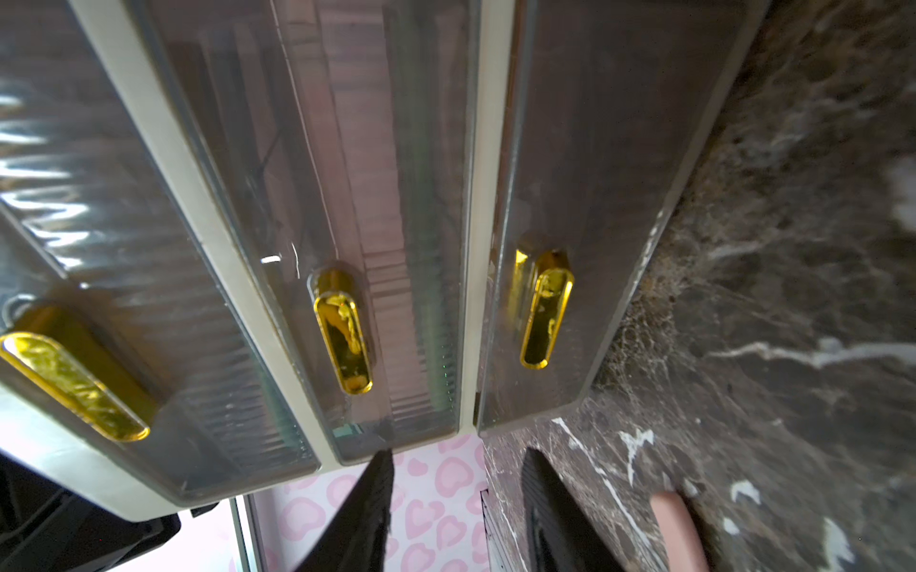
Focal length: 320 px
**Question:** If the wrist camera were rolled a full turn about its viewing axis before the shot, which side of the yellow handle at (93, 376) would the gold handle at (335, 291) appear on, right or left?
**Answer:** Right

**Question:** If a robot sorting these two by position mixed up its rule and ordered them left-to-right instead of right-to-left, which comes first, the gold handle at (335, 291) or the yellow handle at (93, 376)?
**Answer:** The yellow handle

